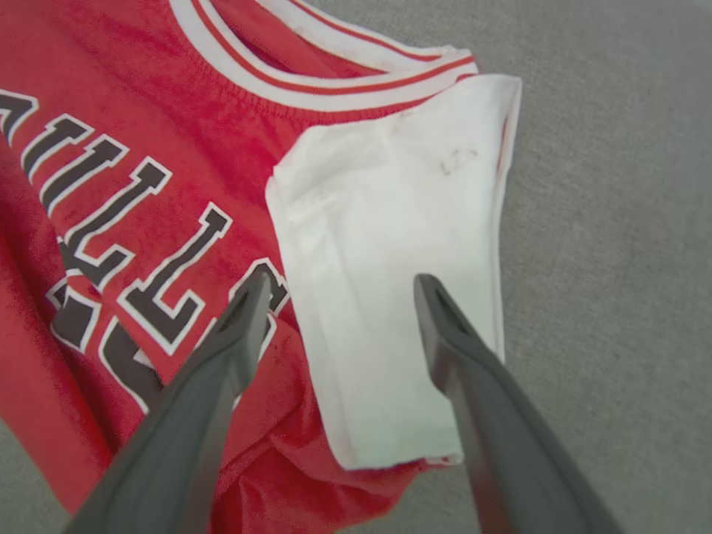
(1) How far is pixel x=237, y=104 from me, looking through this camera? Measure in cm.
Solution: I'd estimate 16.0 centimeters.
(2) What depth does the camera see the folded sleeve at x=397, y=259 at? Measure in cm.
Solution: About 14.0 centimeters from the camera.
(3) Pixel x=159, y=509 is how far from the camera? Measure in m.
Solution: Estimated at 0.054 meters.
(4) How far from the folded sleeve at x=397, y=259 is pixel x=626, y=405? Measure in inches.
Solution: My estimate is 5.3 inches.
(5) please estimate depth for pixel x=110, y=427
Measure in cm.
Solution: Estimated at 13.4 centimeters.
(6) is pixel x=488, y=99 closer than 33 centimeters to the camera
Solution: Yes.
